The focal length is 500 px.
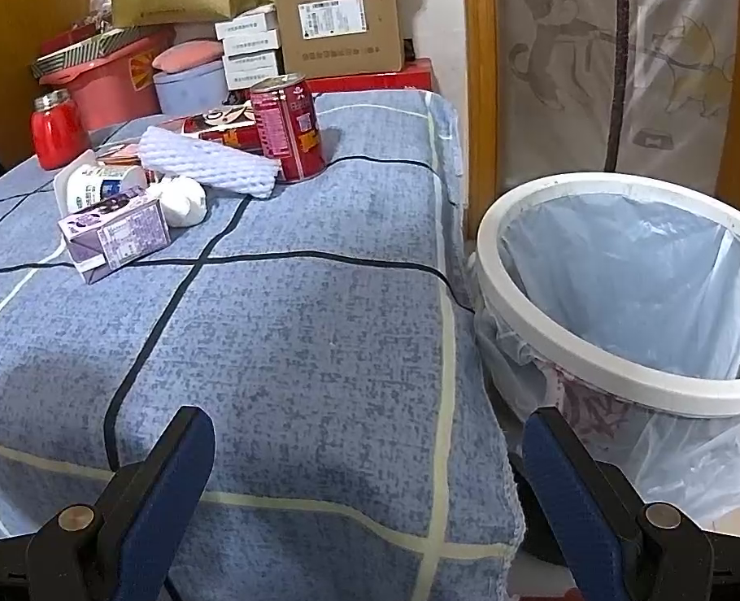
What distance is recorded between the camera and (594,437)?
0.241 meters

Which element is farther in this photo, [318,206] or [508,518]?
[318,206]

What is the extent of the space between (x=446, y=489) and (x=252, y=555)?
0.107 m

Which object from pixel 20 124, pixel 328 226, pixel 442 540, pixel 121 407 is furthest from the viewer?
pixel 20 124

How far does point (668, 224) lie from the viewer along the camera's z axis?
1.184 feet

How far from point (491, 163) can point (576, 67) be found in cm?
44.3

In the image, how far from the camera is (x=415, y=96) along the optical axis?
62.2 cm

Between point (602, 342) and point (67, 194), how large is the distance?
1.561ft

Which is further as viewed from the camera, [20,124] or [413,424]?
[20,124]

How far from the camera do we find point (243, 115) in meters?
0.463

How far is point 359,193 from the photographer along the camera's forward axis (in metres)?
0.378

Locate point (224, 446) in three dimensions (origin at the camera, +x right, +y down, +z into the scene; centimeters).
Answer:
(-6.3, 6.4, 20.6)

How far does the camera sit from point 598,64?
122.7 cm

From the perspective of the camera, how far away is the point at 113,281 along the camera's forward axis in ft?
1.014

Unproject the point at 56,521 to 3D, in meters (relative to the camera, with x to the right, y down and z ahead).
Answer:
(-0.053, 0.038, 0.067)

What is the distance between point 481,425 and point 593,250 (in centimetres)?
23.2

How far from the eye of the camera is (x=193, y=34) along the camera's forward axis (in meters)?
1.087

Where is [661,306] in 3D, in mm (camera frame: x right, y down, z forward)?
(249, 6, 376)

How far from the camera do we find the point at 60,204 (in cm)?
35.5

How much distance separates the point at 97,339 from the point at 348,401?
0.512 ft

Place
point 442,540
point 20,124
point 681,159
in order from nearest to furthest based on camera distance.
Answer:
point 442,540
point 20,124
point 681,159

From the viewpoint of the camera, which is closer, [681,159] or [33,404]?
[33,404]

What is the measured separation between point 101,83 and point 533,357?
3.444 ft
